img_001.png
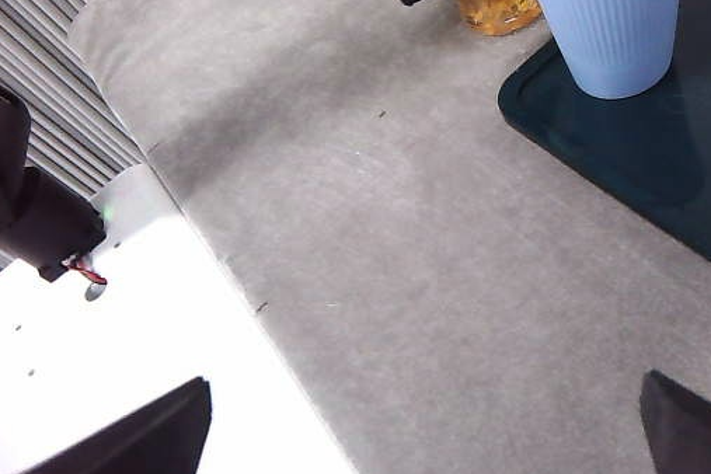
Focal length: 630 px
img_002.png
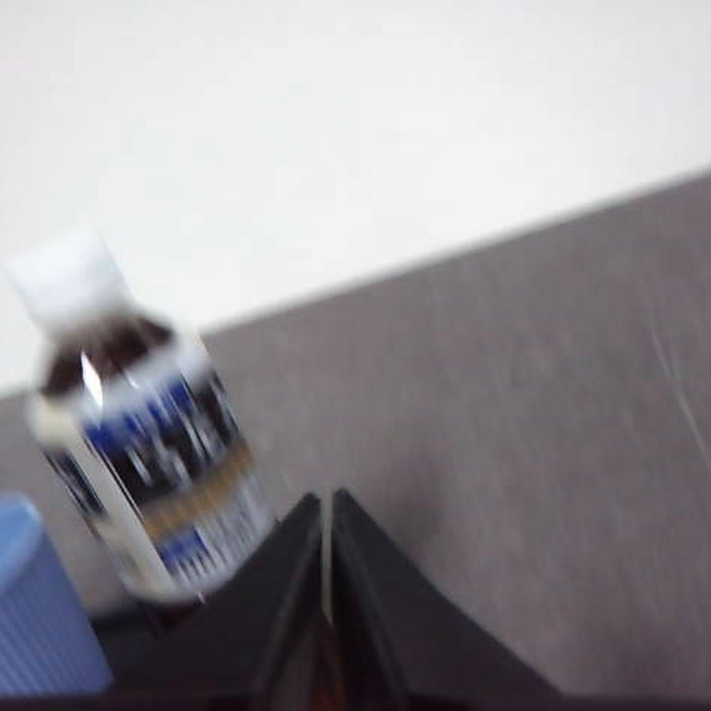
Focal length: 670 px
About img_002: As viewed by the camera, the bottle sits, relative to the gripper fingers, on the left.
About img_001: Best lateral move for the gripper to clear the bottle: left.
